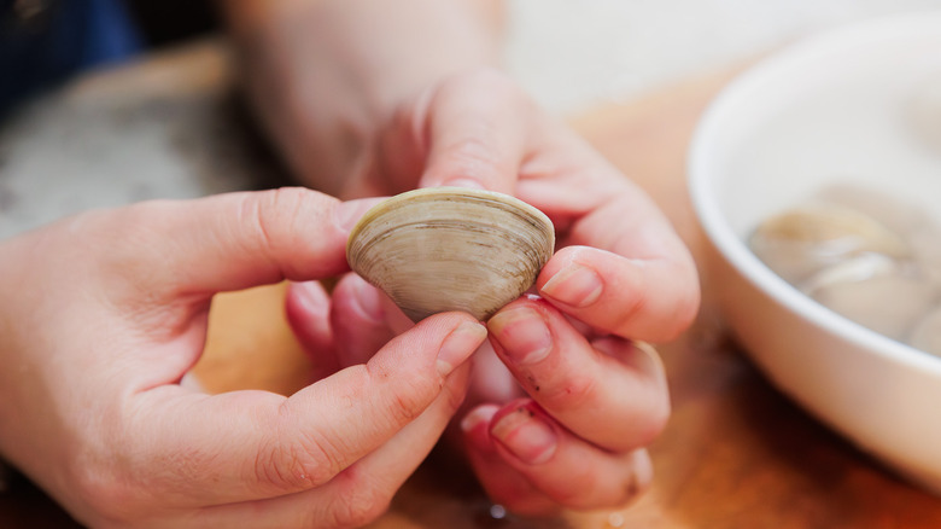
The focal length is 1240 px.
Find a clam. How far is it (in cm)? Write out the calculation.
Pixel: (450, 250)
Endpoints: (346, 253), (551, 248)
Span in pixels = √((551 - 346)² + (253 - 248)²) = 205 px
Actual span ≈ 4.8 cm
Depth = focal length · actual span / span in pixels = 1240 · 4.8 / 205 = 29.0 cm
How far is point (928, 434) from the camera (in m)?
0.329
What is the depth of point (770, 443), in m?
0.387
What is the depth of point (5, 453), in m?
0.361
